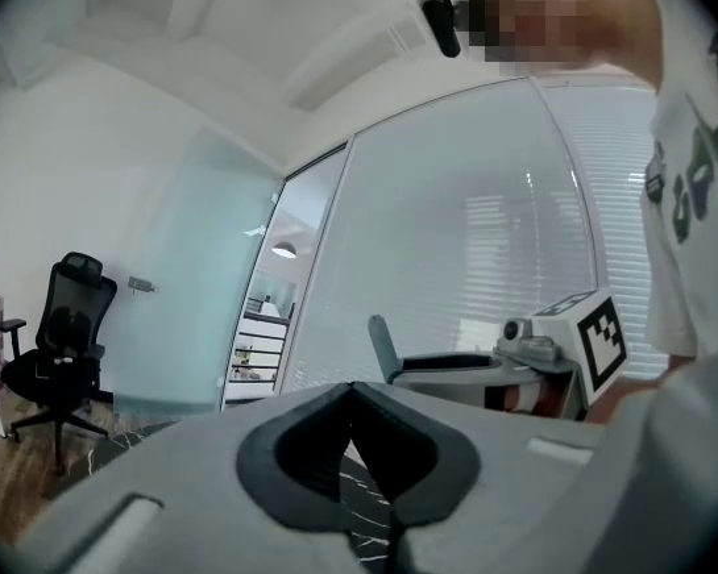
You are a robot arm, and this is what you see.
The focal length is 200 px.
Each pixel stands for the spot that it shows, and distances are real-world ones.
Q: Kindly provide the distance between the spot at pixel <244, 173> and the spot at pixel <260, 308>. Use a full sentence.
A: A string stretched from the spot at pixel <244, 173> to the spot at pixel <260, 308> would measure 137cm.
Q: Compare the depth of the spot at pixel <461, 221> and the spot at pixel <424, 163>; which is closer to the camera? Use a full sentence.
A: Checking the spot at pixel <461, 221> against the spot at pixel <424, 163>, the one with less depth is the spot at pixel <461, 221>.
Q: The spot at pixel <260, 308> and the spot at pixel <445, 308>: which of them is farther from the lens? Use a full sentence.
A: Checking the spot at pixel <260, 308> against the spot at pixel <445, 308>, the farther from the camera turns out to be the spot at pixel <260, 308>.
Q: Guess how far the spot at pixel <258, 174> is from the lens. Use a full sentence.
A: The camera is separated from the spot at pixel <258, 174> by 156cm.
